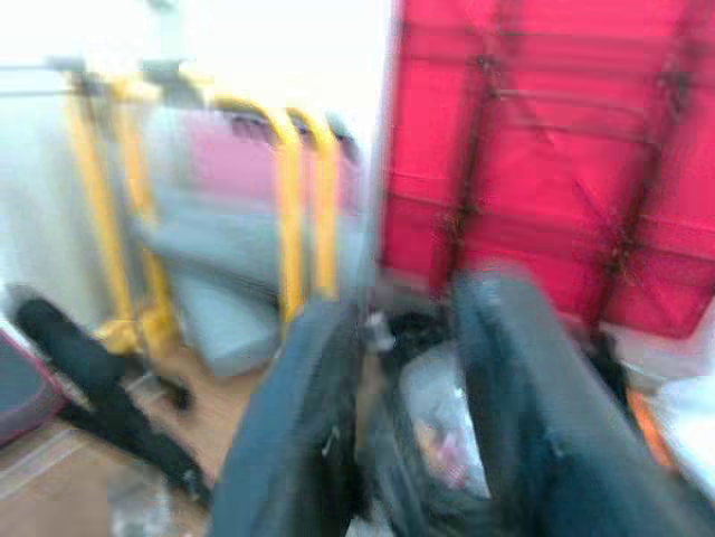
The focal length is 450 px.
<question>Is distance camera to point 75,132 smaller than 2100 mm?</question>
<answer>yes</answer>
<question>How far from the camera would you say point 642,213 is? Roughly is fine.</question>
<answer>994 mm</answer>
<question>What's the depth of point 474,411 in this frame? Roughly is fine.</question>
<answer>84 mm</answer>
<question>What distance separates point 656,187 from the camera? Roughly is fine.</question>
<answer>966 mm</answer>
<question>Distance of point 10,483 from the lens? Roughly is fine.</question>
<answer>897 mm</answer>
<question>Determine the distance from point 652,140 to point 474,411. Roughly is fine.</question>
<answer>1085 mm</answer>
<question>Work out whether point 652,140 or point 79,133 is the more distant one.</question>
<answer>point 79,133</answer>
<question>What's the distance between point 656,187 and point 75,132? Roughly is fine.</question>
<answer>1356 mm</answer>
